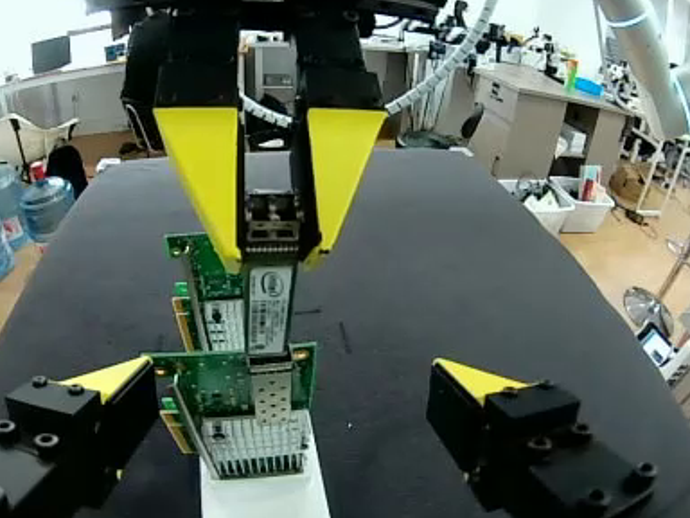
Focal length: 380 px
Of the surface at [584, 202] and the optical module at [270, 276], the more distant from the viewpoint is the surface at [584, 202].
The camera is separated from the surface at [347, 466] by 0.237 metres.
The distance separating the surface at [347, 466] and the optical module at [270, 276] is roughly 0.197 metres.
